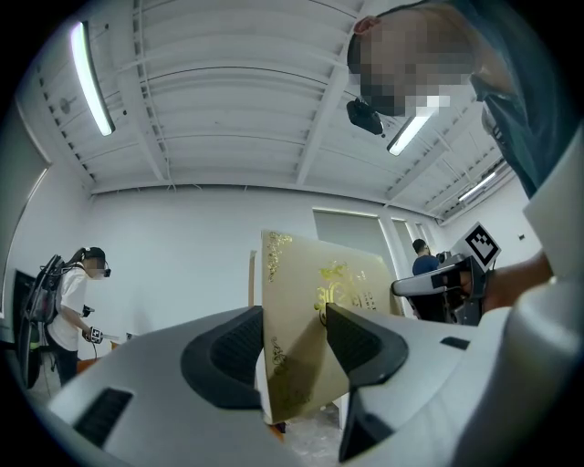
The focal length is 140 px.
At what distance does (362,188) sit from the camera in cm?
220.3

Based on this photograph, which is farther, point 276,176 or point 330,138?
point 276,176

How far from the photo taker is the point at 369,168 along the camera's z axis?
1828 mm

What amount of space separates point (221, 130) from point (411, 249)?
146.61 inches

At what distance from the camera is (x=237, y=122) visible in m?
1.140

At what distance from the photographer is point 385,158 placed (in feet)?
5.418

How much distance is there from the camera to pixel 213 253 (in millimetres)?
1360

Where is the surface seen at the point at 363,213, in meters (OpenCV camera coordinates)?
(1.246, -0.383, 2.312)

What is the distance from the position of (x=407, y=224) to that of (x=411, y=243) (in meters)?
0.508

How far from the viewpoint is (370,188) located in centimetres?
224.2

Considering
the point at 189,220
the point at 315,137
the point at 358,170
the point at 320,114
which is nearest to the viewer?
the point at 320,114

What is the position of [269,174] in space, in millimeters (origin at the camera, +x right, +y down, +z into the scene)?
(-340, -836, 1793)

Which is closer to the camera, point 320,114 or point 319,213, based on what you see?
point 320,114

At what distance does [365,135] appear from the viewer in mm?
1354

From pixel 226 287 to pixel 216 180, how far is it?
132.7 centimetres

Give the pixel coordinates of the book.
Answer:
(314, 300)

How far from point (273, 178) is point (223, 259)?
121.3cm

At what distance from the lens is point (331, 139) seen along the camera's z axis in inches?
55.63
